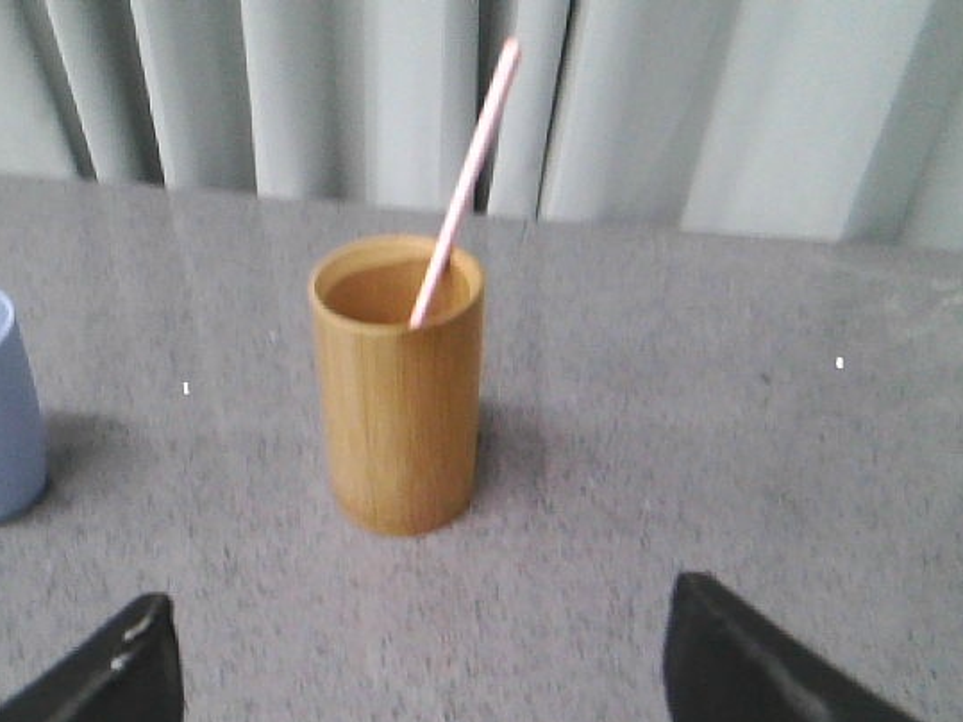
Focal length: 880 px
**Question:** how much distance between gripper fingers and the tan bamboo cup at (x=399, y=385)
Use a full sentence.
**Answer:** Distance from the claw tips to the tan bamboo cup at (x=399, y=385) is estimated at 273 millimeters.

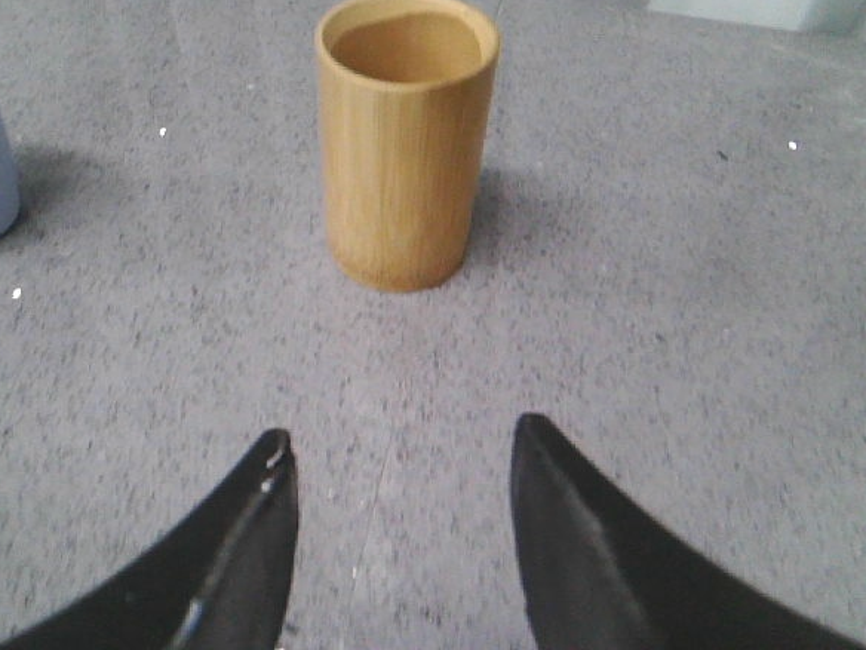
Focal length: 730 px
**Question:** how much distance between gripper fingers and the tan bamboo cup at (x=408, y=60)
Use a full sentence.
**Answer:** Distance from the claw tips to the tan bamboo cup at (x=408, y=60) is estimated at 276 millimeters.

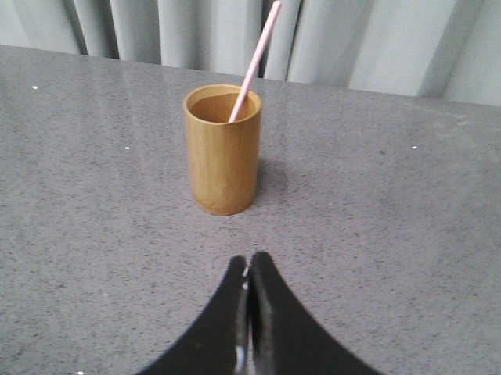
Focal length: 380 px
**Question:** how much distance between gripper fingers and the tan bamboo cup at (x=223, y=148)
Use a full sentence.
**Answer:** Distance from the claw tips to the tan bamboo cup at (x=223, y=148) is estimated at 272 millimeters.

